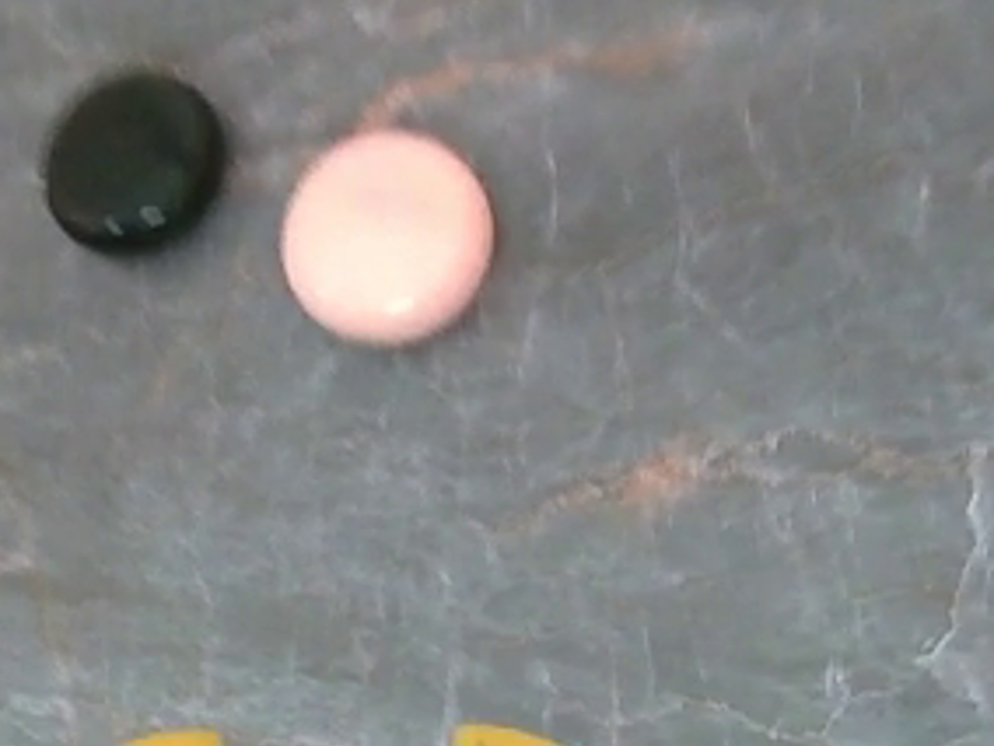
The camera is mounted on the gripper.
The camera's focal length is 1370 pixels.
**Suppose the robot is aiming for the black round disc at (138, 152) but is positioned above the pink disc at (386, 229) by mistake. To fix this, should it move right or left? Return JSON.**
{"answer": "left"}

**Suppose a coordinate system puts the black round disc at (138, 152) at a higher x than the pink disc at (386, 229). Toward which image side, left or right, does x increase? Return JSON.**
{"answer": "left"}

